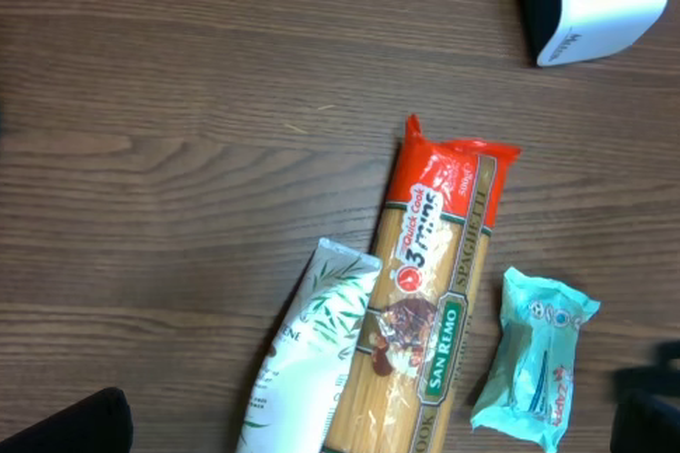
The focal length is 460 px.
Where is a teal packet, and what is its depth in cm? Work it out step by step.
Position in the image: (523, 406)
Edge pixels: (513, 436), (554, 281)
Span in pixels = sqrt((554 - 513)^2 + (436 - 281)^2) = 160 px
Physical span ≈ 11.6 cm
Depth = focal length * physical span / span in pixels = 460 * 11.6 / 160 = 33.4 cm
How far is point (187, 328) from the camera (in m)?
0.326
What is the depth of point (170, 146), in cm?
33.1
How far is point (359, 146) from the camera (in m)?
0.352
